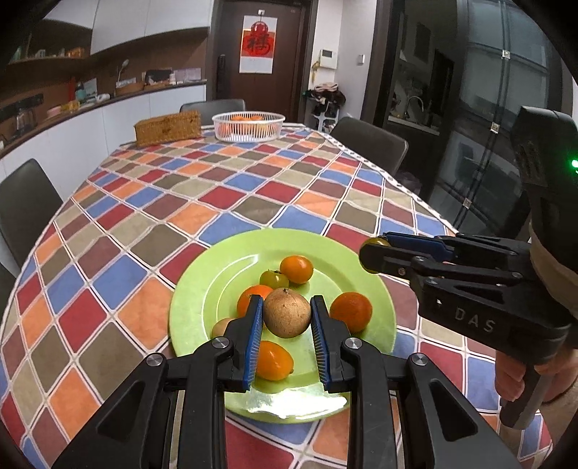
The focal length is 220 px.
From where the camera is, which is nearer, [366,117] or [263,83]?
[366,117]

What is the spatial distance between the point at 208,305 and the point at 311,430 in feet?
0.487

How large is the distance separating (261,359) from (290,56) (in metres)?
2.522

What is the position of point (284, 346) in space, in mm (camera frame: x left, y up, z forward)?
(2, -91, 185)

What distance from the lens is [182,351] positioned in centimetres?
15.3

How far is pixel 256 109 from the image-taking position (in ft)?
6.488

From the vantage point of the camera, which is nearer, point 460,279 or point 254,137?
point 460,279

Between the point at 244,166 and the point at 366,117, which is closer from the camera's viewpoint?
the point at 244,166

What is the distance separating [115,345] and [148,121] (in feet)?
2.579

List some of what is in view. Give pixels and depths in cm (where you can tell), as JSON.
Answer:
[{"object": "round brown fruit", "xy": [287, 313], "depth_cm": 10.6}, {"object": "small green tomato", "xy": [274, 279], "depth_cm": 21.1}, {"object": "orange fruit", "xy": [274, 360], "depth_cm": 14.9}, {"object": "green plate", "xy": [224, 274], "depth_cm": 23.2}, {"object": "small brown fruit", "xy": [222, 326]}]

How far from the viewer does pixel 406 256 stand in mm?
122

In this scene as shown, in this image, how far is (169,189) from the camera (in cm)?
39.0

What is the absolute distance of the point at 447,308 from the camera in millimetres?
72

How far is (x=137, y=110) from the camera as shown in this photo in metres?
1.207

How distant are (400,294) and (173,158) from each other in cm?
62.0

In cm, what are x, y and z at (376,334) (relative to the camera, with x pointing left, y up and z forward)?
(-8.4, -8.4, 18.6)

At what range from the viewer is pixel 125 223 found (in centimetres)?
30.2

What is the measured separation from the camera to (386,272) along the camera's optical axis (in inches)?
5.22
